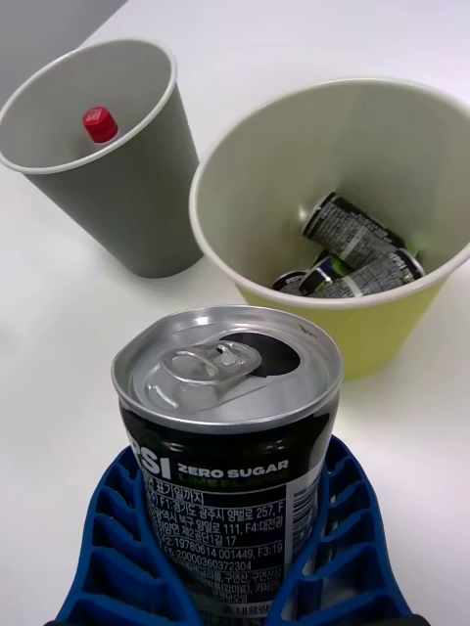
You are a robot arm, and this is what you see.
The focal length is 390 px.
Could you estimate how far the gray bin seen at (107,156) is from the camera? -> I'd say 34.2 cm.
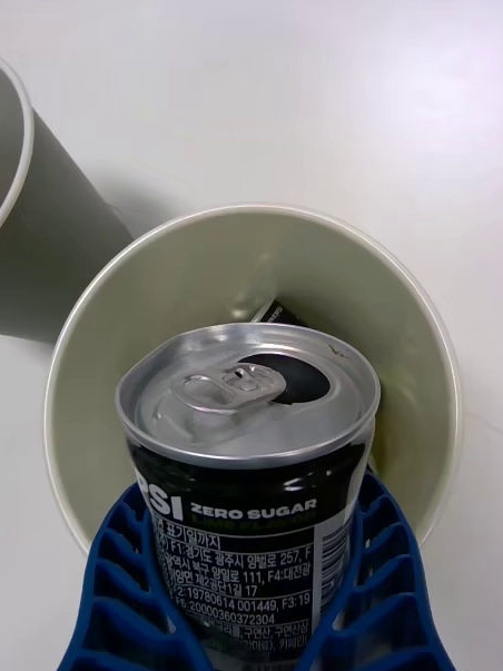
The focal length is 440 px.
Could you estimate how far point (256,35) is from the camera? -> I'd say 54.3 cm.
